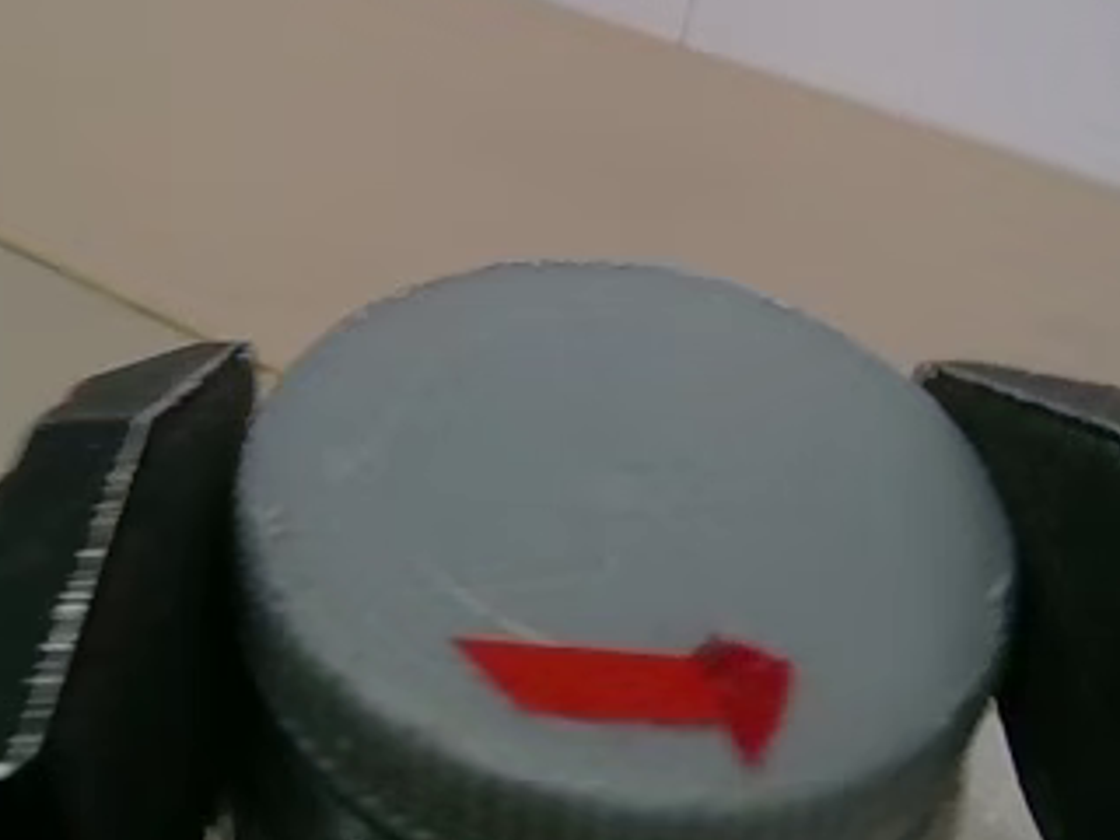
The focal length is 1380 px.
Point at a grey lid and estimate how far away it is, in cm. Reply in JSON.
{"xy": [551, 453], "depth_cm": 8.1}
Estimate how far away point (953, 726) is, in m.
0.07
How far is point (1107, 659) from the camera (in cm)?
7.2
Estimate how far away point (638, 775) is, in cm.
6.4
